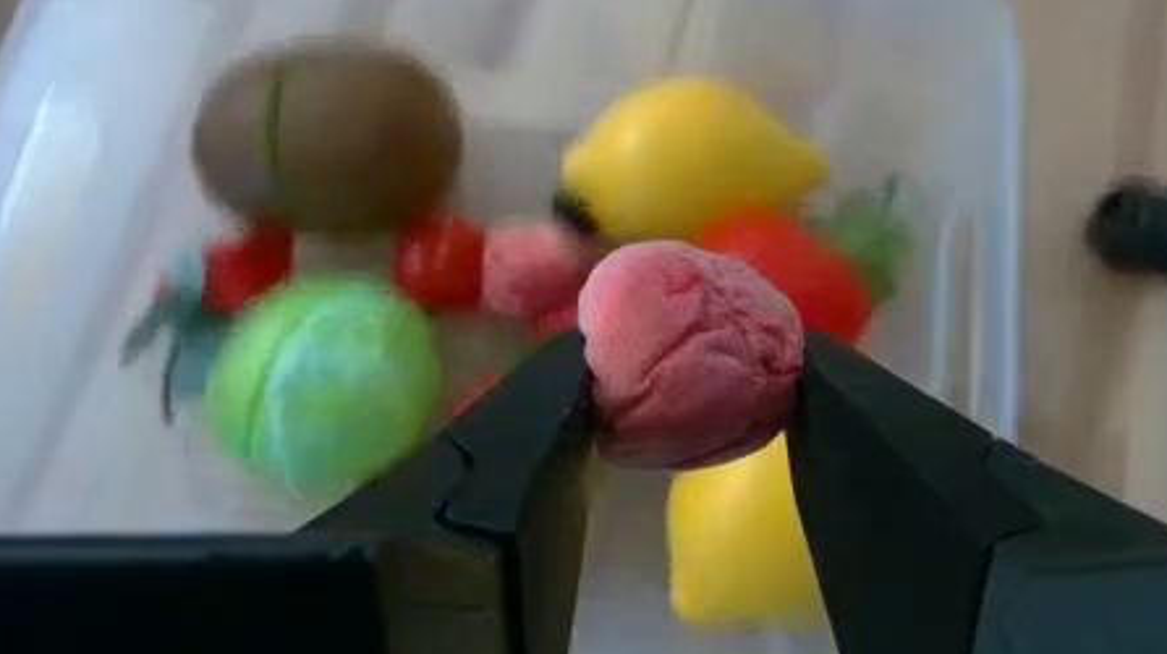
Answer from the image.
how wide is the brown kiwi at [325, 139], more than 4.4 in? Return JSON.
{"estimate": false}
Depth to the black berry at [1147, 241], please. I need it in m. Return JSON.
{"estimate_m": 0.201}
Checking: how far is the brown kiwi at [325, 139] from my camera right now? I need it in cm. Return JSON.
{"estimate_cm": 19.9}
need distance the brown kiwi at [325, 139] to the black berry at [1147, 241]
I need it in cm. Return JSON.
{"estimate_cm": 19.7}
